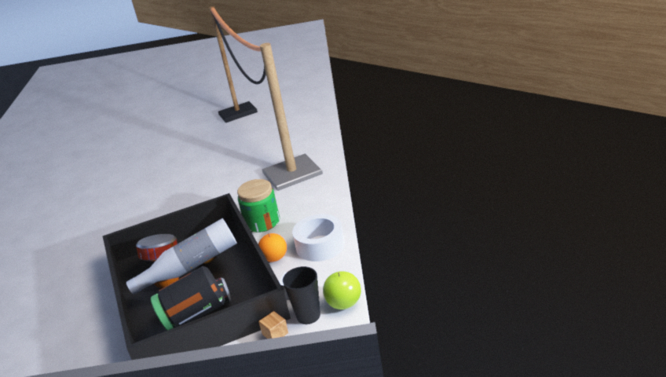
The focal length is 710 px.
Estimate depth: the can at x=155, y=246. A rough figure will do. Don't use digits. one hundred forty-nine centimetres
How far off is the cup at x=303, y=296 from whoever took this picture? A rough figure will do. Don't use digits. one hundred thirty-one centimetres
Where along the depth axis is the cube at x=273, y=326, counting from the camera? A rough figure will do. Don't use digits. one hundred thirty-one centimetres
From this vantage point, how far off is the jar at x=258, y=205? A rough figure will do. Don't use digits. one hundred fifty-nine centimetres
